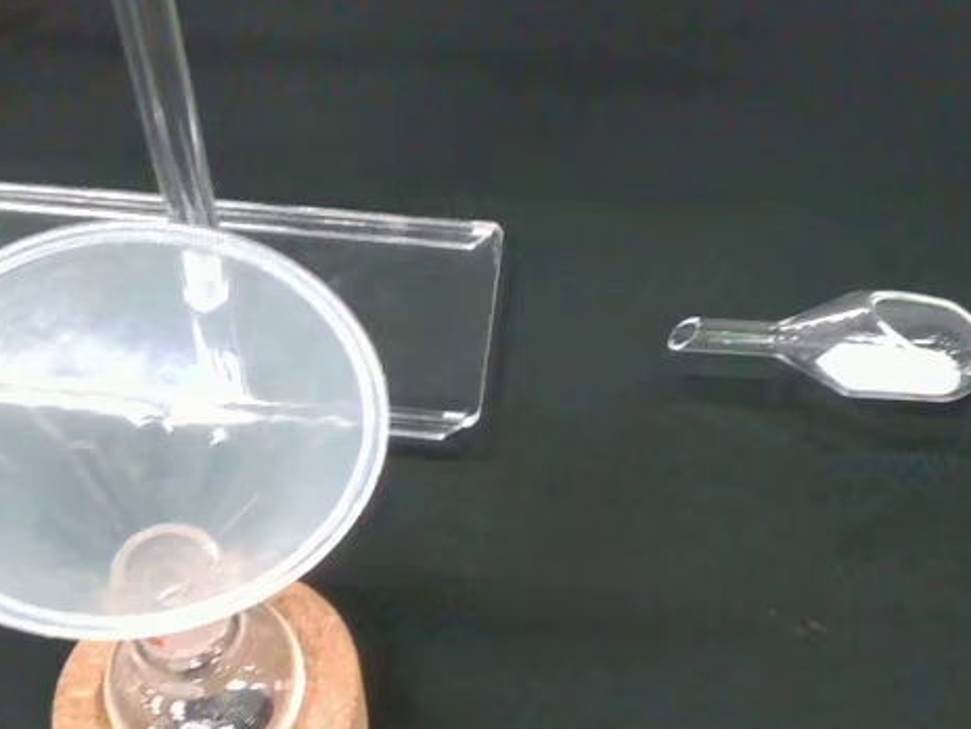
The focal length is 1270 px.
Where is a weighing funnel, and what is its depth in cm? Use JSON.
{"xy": [869, 350], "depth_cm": 43.0}
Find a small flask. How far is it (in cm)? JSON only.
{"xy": [201, 696], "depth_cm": 32.4}
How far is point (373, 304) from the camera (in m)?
0.456
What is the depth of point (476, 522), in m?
0.405
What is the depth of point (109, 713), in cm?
33.1
